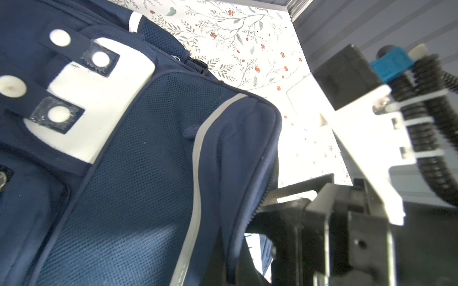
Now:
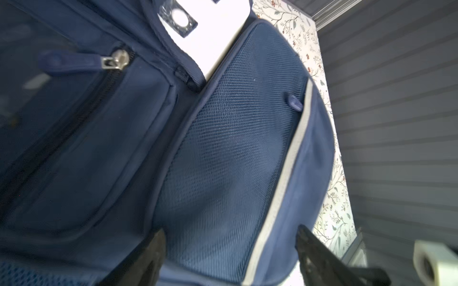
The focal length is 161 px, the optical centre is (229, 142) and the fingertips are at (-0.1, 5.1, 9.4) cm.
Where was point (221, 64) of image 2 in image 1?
[108, 139]
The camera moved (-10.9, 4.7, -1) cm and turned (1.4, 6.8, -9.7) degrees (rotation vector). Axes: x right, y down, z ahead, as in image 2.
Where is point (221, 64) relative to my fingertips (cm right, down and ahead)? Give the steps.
In image 1: (108, 139)
Lens distortion: small
Without the rotation = (108, 139) rotated by (-1.4, -6.8, 9.7) degrees = (78, 119)
Parallax in x = 78 - 221 = -143 px
Pixels from centre = 78 - 229 = -151 px
Depth = (focal length × move right - pixels from centre × move ahead) / parallax = (161 × (-10.9) - (-151) × (-1)) / (-143) = (-1754.9 - 151) / (-143) = -1905.9 / (-143) = 13.3 cm
Right of the camera ≈ -0.7 cm
Down from the camera ≈ -6.1 cm
From the fingertips = (right, down, depth) - fingertips = (-0.7, -6.1, 13.3) - (-0.1, 5.1, 9.4) = (-0.6, -11.2, 3.9) cm
If I closed now, would that point be between the fingertips? no
